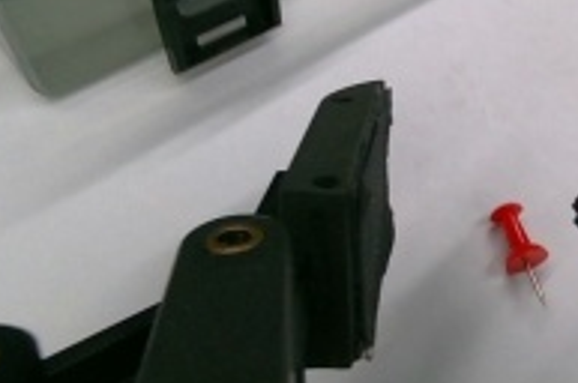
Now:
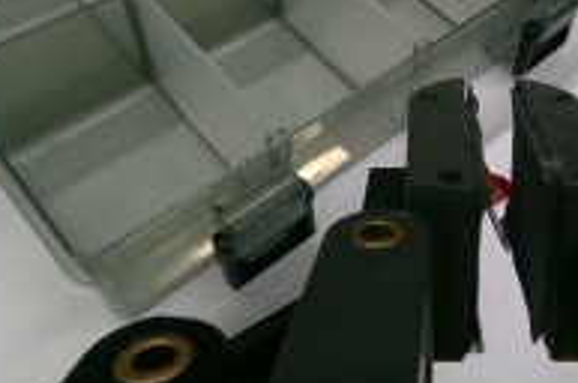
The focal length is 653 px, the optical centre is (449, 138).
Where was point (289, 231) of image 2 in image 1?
[246, 11]
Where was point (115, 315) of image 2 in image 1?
[30, 96]
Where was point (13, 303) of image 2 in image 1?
out of view
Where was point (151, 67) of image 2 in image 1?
out of view
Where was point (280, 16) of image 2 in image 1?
out of view
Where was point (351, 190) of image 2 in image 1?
out of view
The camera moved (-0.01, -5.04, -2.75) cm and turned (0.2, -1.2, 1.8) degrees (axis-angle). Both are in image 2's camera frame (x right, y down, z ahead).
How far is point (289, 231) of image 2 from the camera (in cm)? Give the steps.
In image 1: (246, 11)
Lens distortion: small
With the camera's turn undone = (246, 11) rotated by (-0.2, 1.2, -1.8) degrees = (257, 20)
Disparity in y = 20 - 231 = -211 px
Pixels from centre = 20 - 138 = -118 px
Depth = (focal length * move down - pixels from centre * move ahead) / disparity = (653 * (-5.04) - (-118) * (-2.75)) / (-211) = (-3291.12 - 324.5) / (-211) = -3615.62 / (-211) = 17.1 cm
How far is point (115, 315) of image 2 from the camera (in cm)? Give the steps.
In image 1: (30, 96)
Lens distortion: small
With the camera's turn undone = (30, 96) rotated by (-0.2, 1.2, -1.8) degrees = (48, 112)
Disparity in y = 112 - 315 = -203 px
Pixels from centre = 112 - 138 = -26 px
Depth = (focal length * move down - pixels from centre * move ahead) / disparity = (653 * (-5.04) - (-26) * (-2.75)) / (-203) = (-3291.12 - 71.5) / (-203) = -3362.62 / (-203) = 16.6 cm
